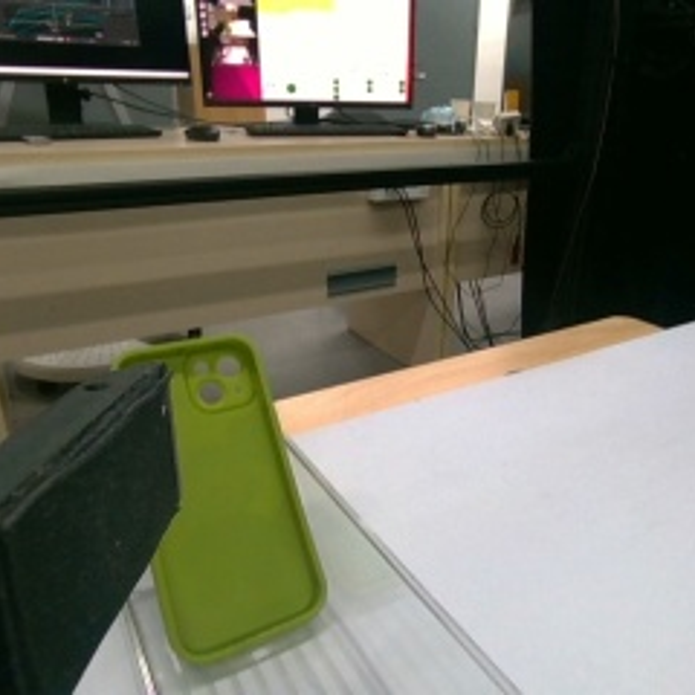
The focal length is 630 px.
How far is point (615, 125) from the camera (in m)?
1.496
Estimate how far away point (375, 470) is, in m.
0.441
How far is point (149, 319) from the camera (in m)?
1.453
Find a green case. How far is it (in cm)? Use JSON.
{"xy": [236, 563], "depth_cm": 30.5}
